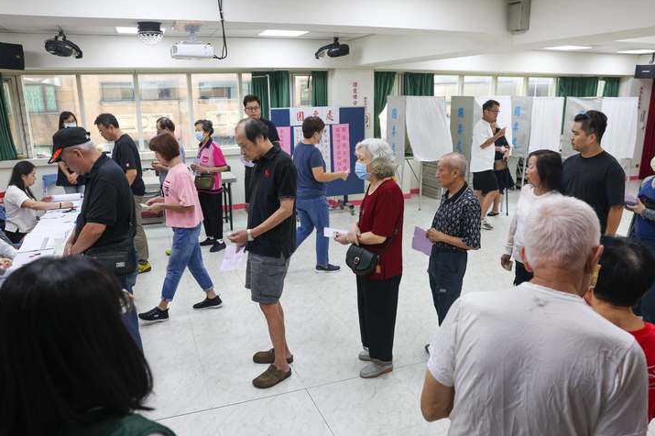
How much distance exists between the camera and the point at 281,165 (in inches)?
104

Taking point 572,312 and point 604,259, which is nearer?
point 572,312

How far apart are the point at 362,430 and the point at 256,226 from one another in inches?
49.0

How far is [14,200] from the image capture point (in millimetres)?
4211

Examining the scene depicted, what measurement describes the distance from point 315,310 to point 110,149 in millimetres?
5276

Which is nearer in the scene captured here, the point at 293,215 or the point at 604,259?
the point at 604,259

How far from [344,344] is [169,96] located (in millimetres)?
5953

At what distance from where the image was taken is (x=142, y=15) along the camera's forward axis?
153 inches

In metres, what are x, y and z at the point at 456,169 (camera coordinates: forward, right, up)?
(2.66, 0.73, 0.27)

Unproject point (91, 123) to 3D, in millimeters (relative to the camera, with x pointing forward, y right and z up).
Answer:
(7487, -3708, 1486)

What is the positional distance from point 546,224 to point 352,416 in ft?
6.02

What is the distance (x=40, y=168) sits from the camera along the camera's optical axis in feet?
23.2

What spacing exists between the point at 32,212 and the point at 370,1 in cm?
369

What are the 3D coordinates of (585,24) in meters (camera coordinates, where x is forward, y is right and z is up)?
(4.20, 2.30, 1.72)

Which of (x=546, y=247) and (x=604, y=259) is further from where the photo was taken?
(x=604, y=259)

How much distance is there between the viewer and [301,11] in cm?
426

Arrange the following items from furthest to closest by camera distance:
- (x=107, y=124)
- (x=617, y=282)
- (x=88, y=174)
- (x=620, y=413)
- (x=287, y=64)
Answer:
1. (x=287, y=64)
2. (x=107, y=124)
3. (x=88, y=174)
4. (x=617, y=282)
5. (x=620, y=413)

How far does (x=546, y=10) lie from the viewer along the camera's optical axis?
14.9 ft

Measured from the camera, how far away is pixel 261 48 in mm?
7286

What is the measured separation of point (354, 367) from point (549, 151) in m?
1.76

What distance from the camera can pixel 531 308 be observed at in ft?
3.44

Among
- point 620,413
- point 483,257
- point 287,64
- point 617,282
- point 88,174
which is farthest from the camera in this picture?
point 287,64

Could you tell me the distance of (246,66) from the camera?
23.9 ft
